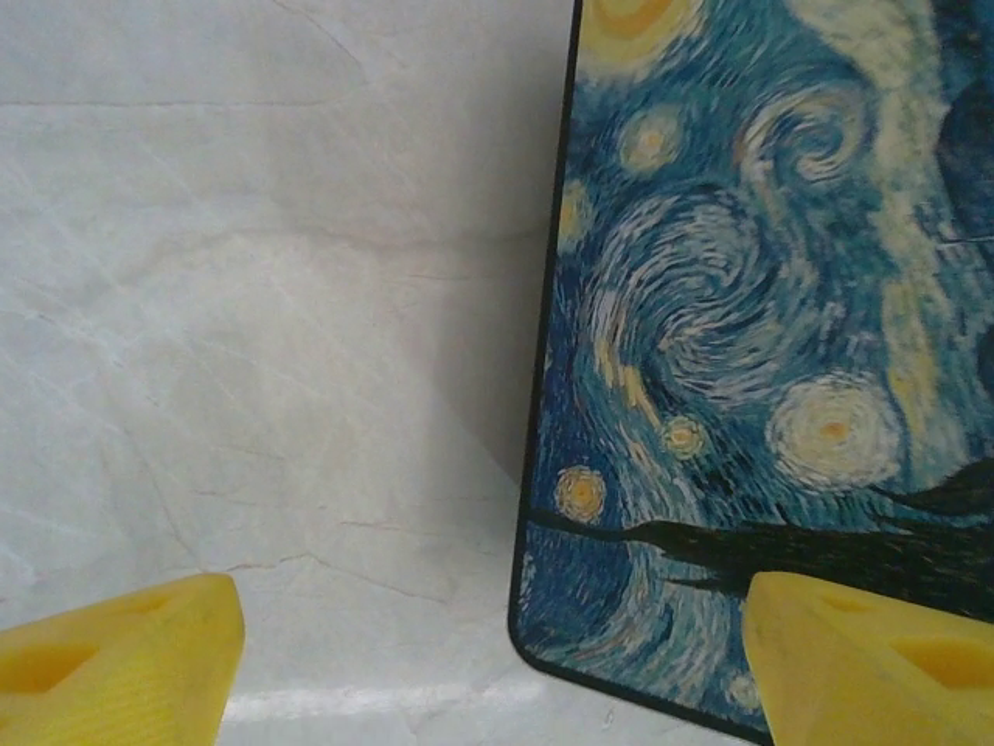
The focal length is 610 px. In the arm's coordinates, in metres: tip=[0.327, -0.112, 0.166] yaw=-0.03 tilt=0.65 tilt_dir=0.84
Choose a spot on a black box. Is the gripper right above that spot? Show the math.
Black box: pixel (730, 358)
Going straight down, the gripper lands at: (316, 481)
Error right in the image ≈ 0.093 m
Error up in the image ≈ 0.042 m
Image right, in the arm's axes = (cos(yaw), sin(yaw)) = (cos(-0.03), sin(-0.03)) = (1.000, -0.030)
Image up, in the arm's axes = (-sin(yaw), cos(yaw)) = (0.030, 1.000)
Move = error right × image right + error up × image up = 0.093 × (1.000, -0.030) + 0.042 × (0.030, 1.000) = (0.094, 0.039) m
Target = tip + move = (0.327, -0.112) + (0.094, 0.039) = (0.421, -0.073) m
Distance to move = √(0.094² + 0.039²) = 0.102 m
Lined up (within 0.02 m)? 0.102 ≥ 0.02, so no
